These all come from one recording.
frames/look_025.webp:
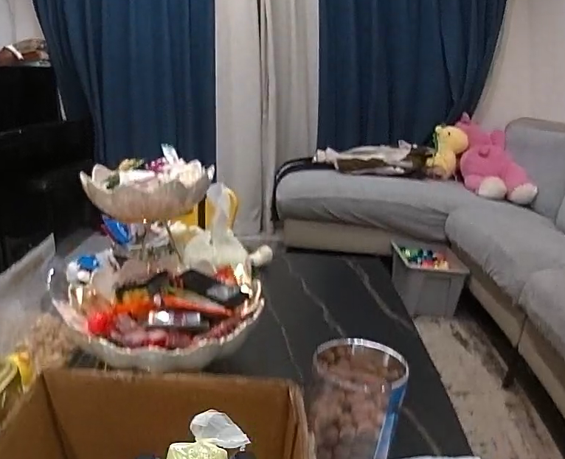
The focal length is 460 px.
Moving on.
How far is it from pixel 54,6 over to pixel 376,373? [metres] 2.93m
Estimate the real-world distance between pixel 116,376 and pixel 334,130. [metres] 2.48m
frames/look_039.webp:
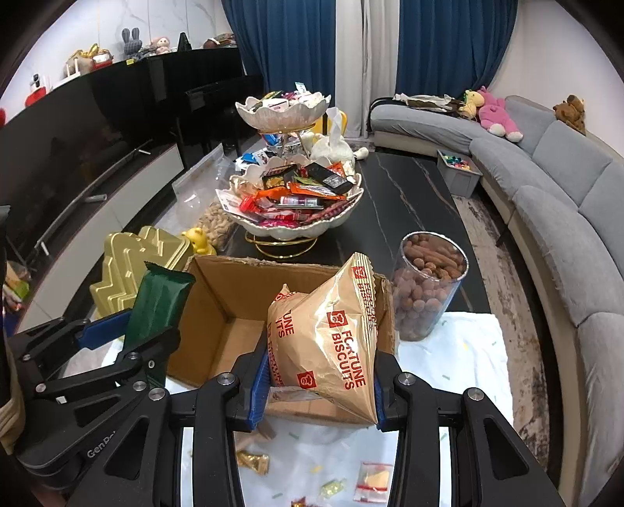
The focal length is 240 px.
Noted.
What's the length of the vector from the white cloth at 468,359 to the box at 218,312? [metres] 0.40m
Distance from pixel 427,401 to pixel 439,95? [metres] 2.67m
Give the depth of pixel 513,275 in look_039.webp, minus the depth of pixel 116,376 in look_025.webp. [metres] 0.56m
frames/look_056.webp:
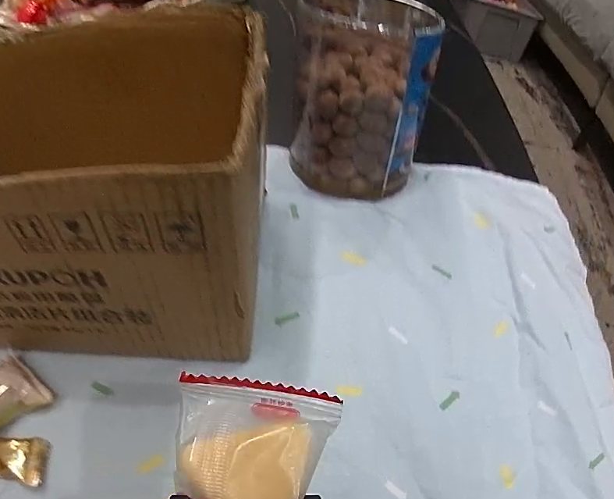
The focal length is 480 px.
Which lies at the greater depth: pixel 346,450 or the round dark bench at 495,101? The round dark bench at 495,101
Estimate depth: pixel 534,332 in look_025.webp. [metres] 1.17m
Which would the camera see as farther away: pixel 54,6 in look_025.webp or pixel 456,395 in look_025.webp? Pixel 54,6 in look_025.webp
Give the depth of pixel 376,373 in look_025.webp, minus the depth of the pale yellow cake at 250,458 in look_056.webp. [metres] 0.34m
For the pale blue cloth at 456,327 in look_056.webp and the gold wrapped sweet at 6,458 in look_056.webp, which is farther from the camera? The pale blue cloth
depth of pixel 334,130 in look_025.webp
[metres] 2.68m
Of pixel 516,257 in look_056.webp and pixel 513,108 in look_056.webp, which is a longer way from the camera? Pixel 513,108 in look_056.webp
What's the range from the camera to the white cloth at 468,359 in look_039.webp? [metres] 0.31m
